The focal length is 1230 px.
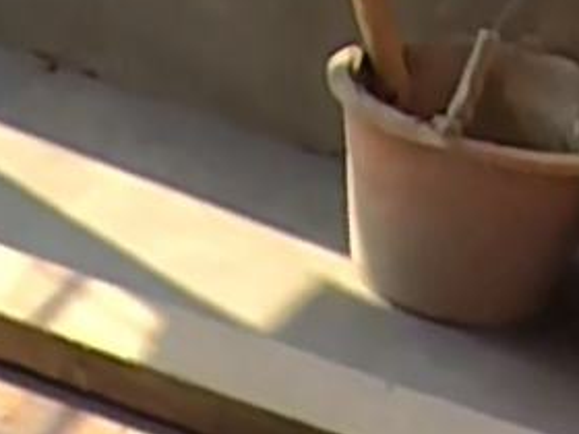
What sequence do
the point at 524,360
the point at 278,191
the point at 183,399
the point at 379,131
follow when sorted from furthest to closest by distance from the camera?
the point at 278,191 > the point at 524,360 > the point at 379,131 > the point at 183,399

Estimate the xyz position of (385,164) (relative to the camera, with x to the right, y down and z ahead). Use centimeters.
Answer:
(7.8, -4.4, 102.5)

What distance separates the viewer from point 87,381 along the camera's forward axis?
3.026 feet

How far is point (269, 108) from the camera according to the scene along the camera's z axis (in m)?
1.311

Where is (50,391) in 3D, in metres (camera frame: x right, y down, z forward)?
(-0.186, 0.136, 0.950)

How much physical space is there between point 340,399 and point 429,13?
397mm

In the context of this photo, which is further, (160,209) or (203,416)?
(160,209)

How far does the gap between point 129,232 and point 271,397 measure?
1.129 feet

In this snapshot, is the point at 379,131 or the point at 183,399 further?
the point at 379,131

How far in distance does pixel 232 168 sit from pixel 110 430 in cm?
52.0

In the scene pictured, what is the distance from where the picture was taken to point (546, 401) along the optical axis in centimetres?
107.8

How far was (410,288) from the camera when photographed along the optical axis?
3.696ft

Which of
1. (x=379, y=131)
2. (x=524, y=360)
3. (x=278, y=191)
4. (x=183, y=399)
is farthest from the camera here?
(x=278, y=191)

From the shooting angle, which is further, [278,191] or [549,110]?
[278,191]

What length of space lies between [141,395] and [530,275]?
1.216 ft

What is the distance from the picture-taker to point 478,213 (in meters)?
1.046

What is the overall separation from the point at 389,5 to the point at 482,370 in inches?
13.12

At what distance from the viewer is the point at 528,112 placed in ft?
3.967

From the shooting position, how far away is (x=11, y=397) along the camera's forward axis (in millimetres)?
934

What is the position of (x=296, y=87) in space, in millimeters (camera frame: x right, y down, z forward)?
(7, -134, 1278)

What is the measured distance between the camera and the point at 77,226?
3.895ft

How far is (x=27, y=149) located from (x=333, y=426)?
548 mm

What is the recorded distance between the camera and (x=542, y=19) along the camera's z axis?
115.6 centimetres
